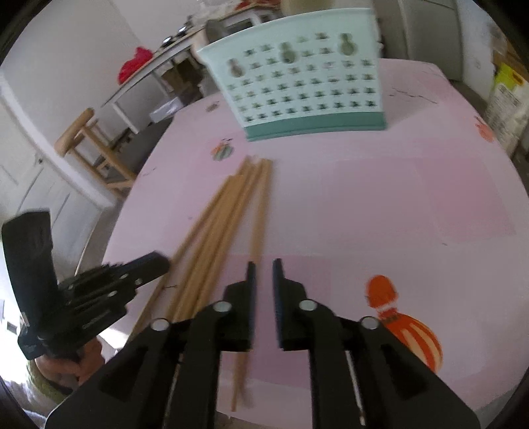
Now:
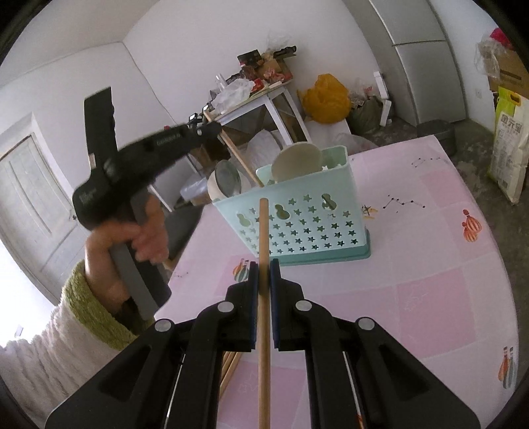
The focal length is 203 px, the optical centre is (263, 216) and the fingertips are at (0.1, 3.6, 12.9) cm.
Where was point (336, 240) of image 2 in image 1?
[349, 98]
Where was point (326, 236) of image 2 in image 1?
[338, 91]
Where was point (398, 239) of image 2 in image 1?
[413, 121]
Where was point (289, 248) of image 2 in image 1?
[290, 108]
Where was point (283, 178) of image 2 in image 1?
[293, 12]
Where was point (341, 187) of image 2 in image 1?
[362, 30]
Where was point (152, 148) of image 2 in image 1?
out of view
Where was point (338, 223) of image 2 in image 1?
[354, 75]
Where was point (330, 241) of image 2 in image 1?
[342, 100]
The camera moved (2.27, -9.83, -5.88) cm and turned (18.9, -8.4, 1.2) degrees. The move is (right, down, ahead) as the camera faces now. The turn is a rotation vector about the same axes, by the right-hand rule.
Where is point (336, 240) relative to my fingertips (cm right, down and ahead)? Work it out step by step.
Same point in image 1: (349, 98)
Lens distortion: too large to triangulate
Estimated depth ≈ 25.2 cm
Right of the camera ≈ 9.6 cm
Down from the camera ≈ 3.1 cm
From the fingertips = (right, down, depth) − fingertips = (9.6, 3.1, 25.2) − (0.1, 3.6, 12.9) = (9.5, -0.5, 12.3) cm
Would closing now pinch that exact spot? no
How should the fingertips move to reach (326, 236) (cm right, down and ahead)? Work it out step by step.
Same point in image 1: (338, 91)
Lens distortion: too large to triangulate
Estimated depth ≈ 25.8 cm
Right of the camera ≈ 8.4 cm
Down from the camera ≈ 2.6 cm
From the fingertips = (right, down, depth) − fingertips = (8.4, 2.6, 25.8) − (0.1, 3.6, 12.9) = (8.3, -1.0, 12.9) cm
Would closing now pinch that exact spot? no
